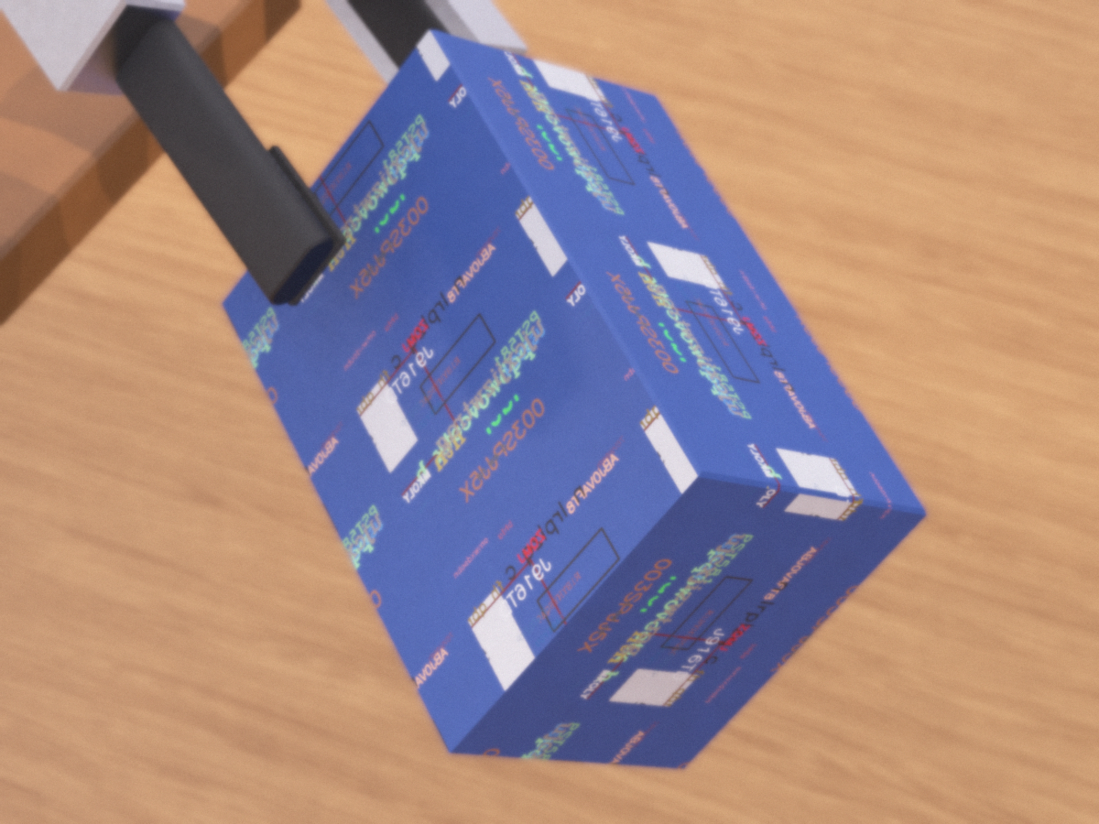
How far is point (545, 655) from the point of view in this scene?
22.16 inches

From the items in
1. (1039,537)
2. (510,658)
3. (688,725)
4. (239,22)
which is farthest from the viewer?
(1039,537)

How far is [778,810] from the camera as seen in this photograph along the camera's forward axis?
5.412 ft

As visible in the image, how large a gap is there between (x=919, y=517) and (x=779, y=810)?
3.556 ft

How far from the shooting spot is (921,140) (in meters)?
2.116

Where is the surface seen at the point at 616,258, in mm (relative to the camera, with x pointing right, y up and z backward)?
(13, 29, -581)

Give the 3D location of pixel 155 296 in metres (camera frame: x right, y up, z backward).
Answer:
(-0.253, 0.074, -1.973)

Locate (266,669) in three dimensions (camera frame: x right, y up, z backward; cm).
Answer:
(-15.9, -14.4, -172.3)

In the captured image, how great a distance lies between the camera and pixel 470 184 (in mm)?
591

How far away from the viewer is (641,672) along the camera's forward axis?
1.913 feet

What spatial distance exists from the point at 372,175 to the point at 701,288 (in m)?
0.071

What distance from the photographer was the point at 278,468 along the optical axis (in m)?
1.850

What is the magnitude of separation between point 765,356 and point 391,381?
7.3 cm

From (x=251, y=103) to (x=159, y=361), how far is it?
0.923ft

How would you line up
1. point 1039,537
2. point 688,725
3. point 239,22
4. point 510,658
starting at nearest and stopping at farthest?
1. point 510,658
2. point 688,725
3. point 239,22
4. point 1039,537

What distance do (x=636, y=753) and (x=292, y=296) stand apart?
0.369 ft

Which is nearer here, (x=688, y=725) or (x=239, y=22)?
(x=688, y=725)

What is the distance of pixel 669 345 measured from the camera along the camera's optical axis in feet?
1.862

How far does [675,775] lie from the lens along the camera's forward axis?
5.472 ft

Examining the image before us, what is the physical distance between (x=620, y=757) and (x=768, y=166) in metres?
1.510

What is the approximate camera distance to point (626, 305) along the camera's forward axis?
569 millimetres

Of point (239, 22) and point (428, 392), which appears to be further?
point (239, 22)
